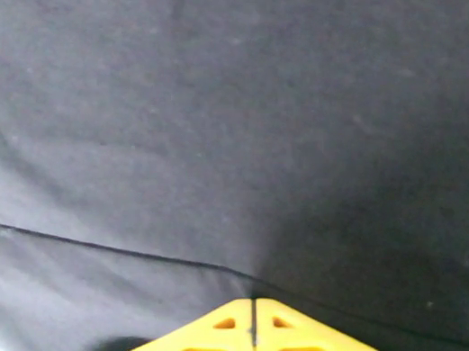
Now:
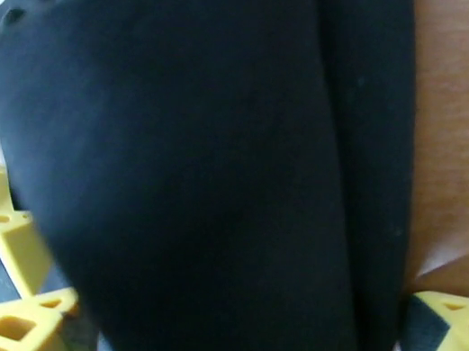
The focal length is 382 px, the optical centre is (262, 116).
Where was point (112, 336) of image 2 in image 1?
moved
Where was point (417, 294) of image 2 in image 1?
on the gripper
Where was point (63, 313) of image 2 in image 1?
on the gripper
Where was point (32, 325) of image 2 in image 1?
on the gripper
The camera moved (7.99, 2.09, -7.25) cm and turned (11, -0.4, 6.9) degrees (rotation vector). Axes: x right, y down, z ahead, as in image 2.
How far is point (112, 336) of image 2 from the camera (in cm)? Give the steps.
Match in image 1: it moved, so can't triangulate
Depth ≈ 6.8 cm
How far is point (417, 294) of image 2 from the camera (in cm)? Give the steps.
Match in image 1: it moves with the camera, so can't triangulate
Depth ≈ 8.2 cm
